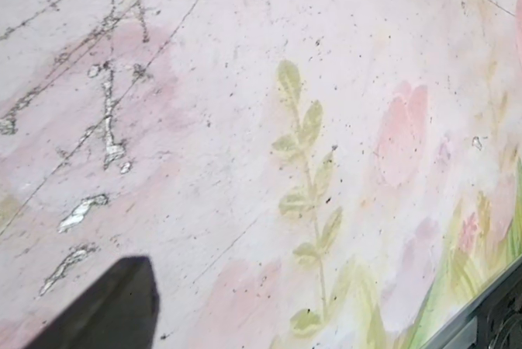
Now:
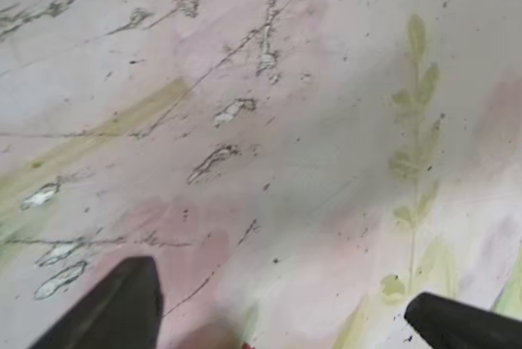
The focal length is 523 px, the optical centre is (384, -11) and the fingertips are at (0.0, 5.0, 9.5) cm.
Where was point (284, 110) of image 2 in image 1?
[144, 193]
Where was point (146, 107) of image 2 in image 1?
out of view
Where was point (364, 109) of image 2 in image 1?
[241, 166]
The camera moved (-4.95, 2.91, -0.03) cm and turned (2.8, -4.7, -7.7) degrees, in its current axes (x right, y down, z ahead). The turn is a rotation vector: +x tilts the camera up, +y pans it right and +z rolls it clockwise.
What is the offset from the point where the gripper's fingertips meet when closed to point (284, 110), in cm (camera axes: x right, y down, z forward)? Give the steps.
In image 1: (144, 193)
Lens distortion: small
With the camera's turn undone = (144, 193) rotated by (-2.8, 4.7, 7.7) degrees = (164, 184)
Parallax in x = 164 − 284 = -120 px
Pixels from centre = 164 − 384 = -220 px
Depth = (focal length × move right − pixels from centre × move ahead) ÷ parallax = (523 × (-4.95) − (-220) × (-0.03)) ÷ (-120) = (-2588.85 − 6.6) ÷ (-120) = -2595.45 ÷ (-120) = 21.6 cm
Right of the camera ≈ -4.2 cm
Down from the camera ≈ 4.7 cm
From the fingertips = (right, down, depth) − fingertips = (-4.2, 4.7, 21.6) − (0.0, 5.0, 9.5) = (-4.2, -0.3, 12.1) cm
If I closed now, would that point be between the fingertips? no
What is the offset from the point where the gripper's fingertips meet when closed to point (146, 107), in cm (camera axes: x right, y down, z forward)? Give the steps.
In image 1: out of view, so can't triangulate
Depth ≈ 18.0 cm
Right of the camera ≈ -8.2 cm
Down from the camera ≈ 3.8 cm
From the fingertips = (right, down, depth) − fingertips = (-8.2, 3.8, 18.0) − (0.0, 5.0, 9.5) = (-8.2, -1.2, 8.5) cm
If I closed now, would that point be between the fingertips? no
